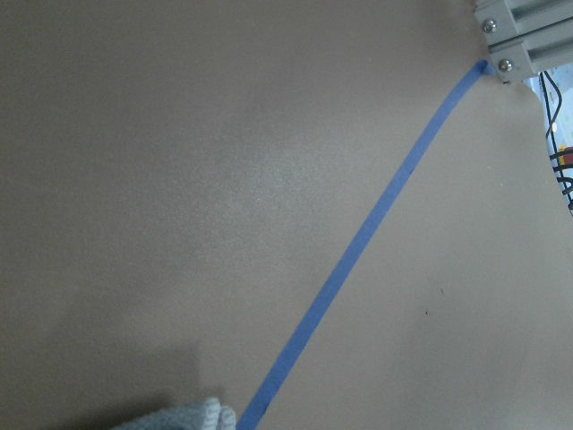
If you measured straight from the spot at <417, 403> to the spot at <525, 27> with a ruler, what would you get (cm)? 25.9 cm
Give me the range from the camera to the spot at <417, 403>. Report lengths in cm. 25.2 cm
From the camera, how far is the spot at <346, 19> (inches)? 8.9 in
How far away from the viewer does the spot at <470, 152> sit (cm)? 29.7 cm
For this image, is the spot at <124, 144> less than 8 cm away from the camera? no
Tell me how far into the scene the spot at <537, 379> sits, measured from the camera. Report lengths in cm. 35.2 cm
